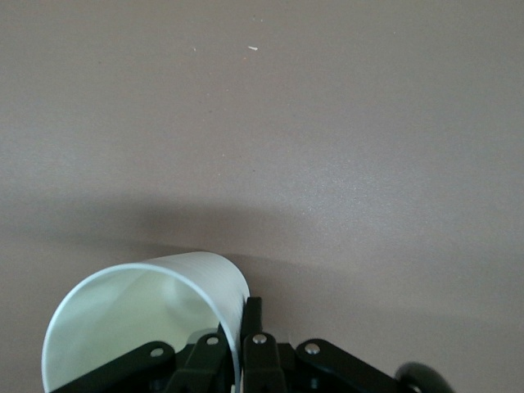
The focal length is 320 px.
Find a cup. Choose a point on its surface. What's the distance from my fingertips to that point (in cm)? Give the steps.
Where the fingertips would meet: at (243, 313), depth ≈ 16.4 cm
Cup: at (172, 299), depth ≈ 19.1 cm
Ahead = object depth - fingertip depth = 19.1 - 16.4 = 2.7 cm
Right of the fingertips ≈ -4.5 cm
Down from the fingertips ≈ 0.2 cm
Distance = √(ahead² + right² + down²) = √(2.7² + (-4.5)² + 0.2²) = 5.3 cm
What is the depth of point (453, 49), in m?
0.207
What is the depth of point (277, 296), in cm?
20.1
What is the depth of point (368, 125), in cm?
20.6
